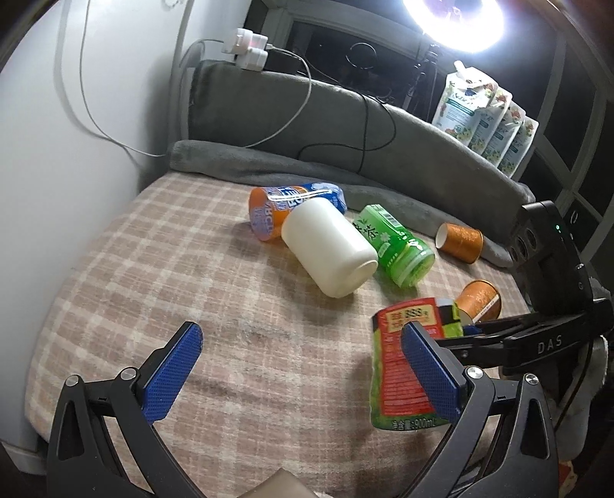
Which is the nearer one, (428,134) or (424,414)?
(424,414)

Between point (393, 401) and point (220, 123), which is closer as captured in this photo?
point (393, 401)

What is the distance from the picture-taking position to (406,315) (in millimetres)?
152

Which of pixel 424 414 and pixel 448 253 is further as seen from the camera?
pixel 448 253

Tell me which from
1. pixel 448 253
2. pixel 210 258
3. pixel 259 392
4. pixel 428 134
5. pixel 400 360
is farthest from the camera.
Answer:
pixel 448 253

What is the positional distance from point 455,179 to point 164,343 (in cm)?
51.7

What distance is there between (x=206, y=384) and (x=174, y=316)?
6.8 cm

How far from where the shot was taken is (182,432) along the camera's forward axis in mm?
116

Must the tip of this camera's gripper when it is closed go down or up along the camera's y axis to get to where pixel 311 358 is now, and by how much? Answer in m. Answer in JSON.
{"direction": "down", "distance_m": 0.055}

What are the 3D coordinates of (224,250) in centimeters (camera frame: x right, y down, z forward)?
(-8.8, -0.5, 25.5)

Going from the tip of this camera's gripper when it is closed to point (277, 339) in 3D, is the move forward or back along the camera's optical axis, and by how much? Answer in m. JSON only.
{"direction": "forward", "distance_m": 0.066}

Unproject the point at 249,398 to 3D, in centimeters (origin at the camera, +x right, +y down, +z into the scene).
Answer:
(-4.0, 10.8, 15.2)

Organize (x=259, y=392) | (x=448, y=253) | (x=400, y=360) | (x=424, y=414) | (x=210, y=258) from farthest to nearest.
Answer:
(x=448, y=253) → (x=210, y=258) → (x=259, y=392) → (x=400, y=360) → (x=424, y=414)

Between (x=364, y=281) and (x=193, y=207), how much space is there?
240 millimetres

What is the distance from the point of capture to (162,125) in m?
0.34

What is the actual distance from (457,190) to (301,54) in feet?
3.09

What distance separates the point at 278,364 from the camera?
18.0 centimetres

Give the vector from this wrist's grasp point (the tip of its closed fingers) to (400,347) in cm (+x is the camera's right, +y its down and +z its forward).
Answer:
(6.6, 2.8, 1.1)

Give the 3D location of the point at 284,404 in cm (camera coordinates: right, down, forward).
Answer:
(-1.4, 11.5, 15.6)

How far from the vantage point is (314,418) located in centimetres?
15.2

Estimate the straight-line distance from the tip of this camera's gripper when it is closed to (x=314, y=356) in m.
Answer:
0.08

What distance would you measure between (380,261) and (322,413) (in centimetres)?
20.0

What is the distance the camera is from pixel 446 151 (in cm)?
34.7

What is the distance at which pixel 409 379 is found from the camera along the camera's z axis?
12.4 cm

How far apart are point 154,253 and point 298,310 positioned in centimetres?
16.8

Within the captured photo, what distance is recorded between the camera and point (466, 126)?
387 mm

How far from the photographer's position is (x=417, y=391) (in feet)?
0.38
